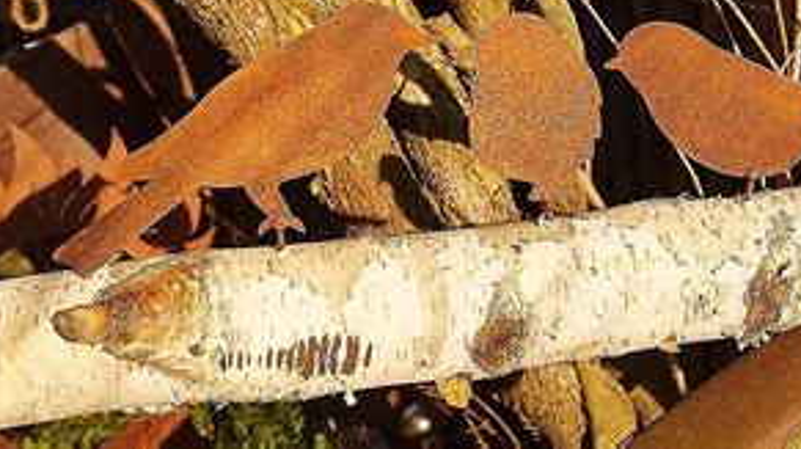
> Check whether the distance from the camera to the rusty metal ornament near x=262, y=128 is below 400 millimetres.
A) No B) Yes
A) No
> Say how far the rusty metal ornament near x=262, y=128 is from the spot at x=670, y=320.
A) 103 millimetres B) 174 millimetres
B) 174 millimetres
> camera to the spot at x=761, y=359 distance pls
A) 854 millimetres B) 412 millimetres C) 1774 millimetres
A) 854 millimetres
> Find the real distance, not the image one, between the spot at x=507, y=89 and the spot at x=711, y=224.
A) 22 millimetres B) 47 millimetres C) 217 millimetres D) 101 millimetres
D) 101 millimetres
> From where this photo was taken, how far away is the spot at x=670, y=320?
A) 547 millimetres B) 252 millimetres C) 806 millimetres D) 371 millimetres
C) 806 millimetres
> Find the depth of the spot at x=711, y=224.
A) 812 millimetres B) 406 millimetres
A) 812 millimetres
